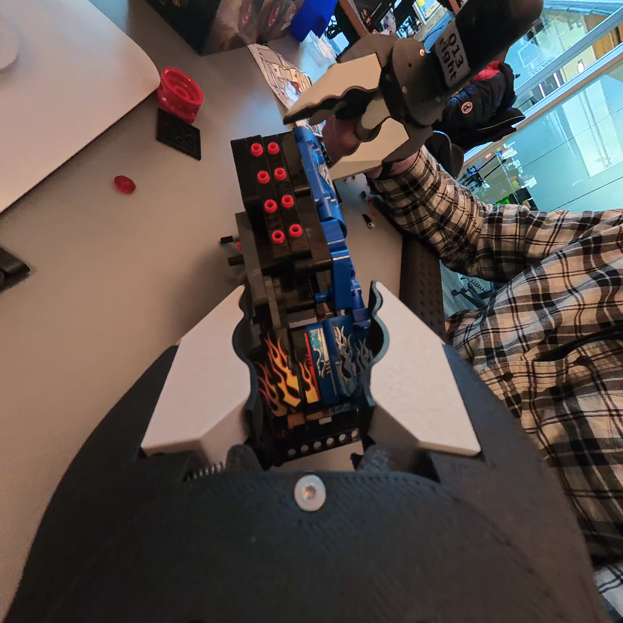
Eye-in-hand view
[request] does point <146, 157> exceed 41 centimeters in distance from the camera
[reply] No
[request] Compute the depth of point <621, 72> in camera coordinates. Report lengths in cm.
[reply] 281.7 centimeters
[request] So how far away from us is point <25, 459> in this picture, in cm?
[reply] 10.3 centimeters
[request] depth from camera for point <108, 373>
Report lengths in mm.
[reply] 130 millimeters
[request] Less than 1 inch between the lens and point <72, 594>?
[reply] No
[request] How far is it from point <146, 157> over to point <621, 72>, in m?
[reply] 5.002 meters
